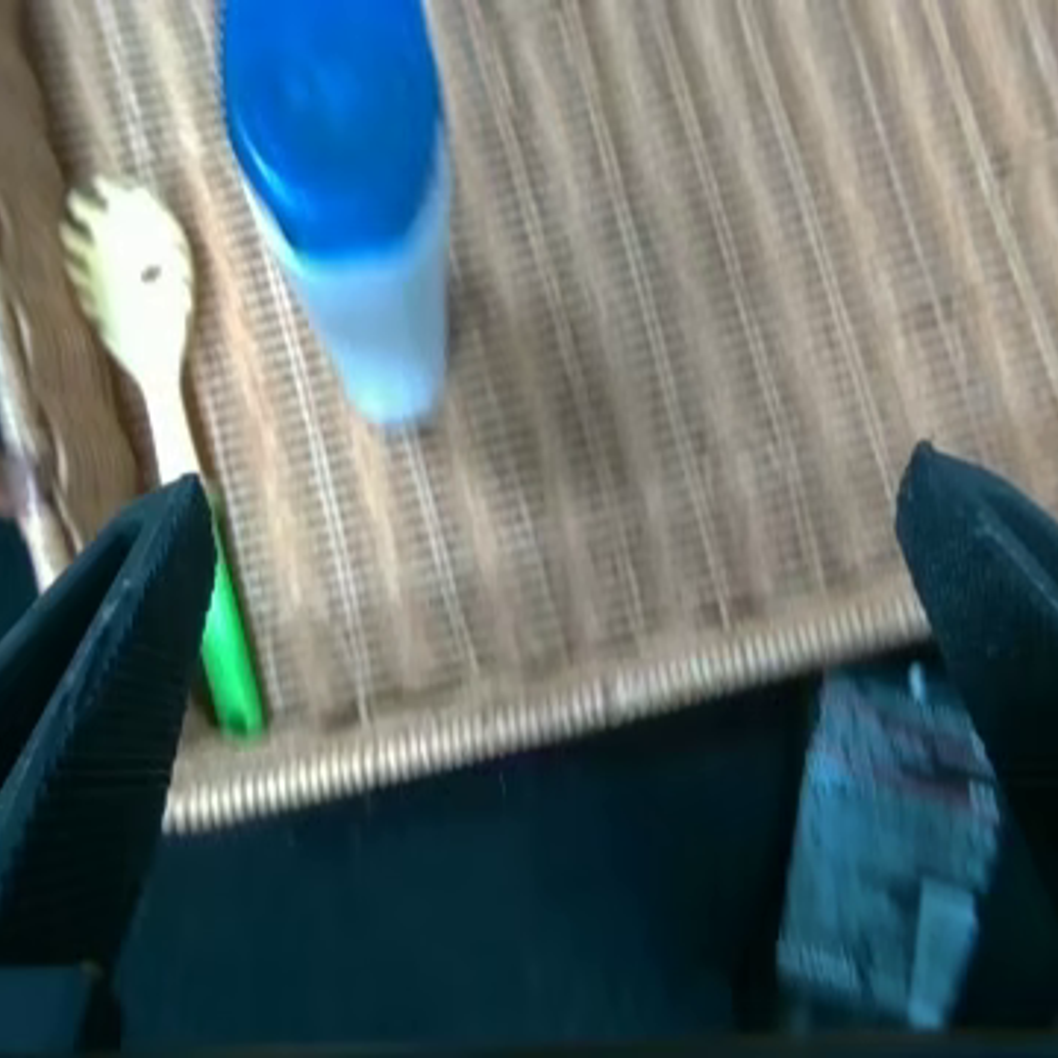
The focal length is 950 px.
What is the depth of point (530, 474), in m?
0.302
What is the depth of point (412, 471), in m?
0.303
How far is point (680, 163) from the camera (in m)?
0.307
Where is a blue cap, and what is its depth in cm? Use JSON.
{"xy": [330, 69], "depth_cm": 14.1}
